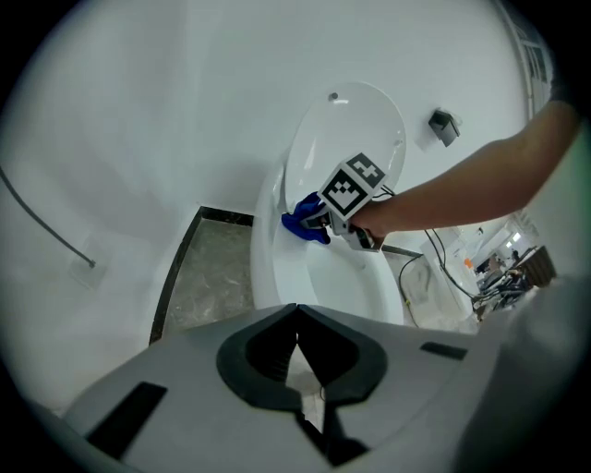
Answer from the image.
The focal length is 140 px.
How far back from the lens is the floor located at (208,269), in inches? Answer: The floor located at (208,269) sits about 22.5 inches away.
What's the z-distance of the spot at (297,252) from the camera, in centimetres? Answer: About 30.6 centimetres.
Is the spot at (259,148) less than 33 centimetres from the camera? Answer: no
